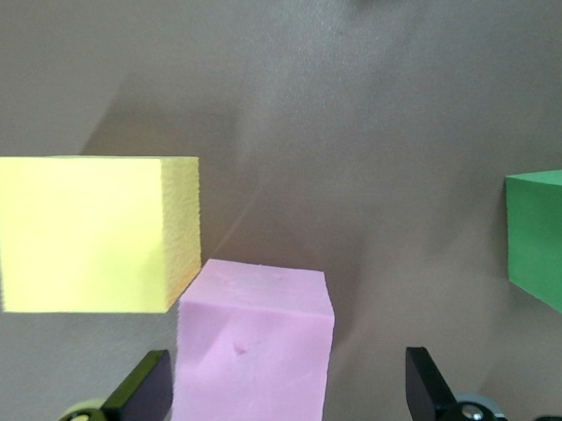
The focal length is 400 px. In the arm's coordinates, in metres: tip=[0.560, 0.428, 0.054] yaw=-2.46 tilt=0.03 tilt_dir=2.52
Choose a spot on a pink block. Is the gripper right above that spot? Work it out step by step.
Pink block: pixel (254, 321)
Going straight down, the gripper lands at: (288, 354)
Offset right in the picture ≈ -0.013 m
Offset up in the picture ≈ 0.018 m
Picture right, in the arm's axes = (cos(yaw), sin(yaw)) = (cos(-2.46), sin(-2.46)) = (-0.777, -0.630)
Picture up, in the arm's axes = (-sin(yaw), cos(yaw)) = (0.630, -0.777)
Move = offset right · picture right + offset up · picture up = -0.013 · (-0.777, -0.630) + 0.018 · (0.630, -0.777) = (0.021, -0.006) m
New position = tip + move = (0.560, 0.428) + (0.021, -0.006) = (0.581, 0.422) m
Distance to move = √(0.021² + (-0.006)²) = 0.022 m
Lined up (within 0.02 m)? 0.022 ≥ 0.02, so no
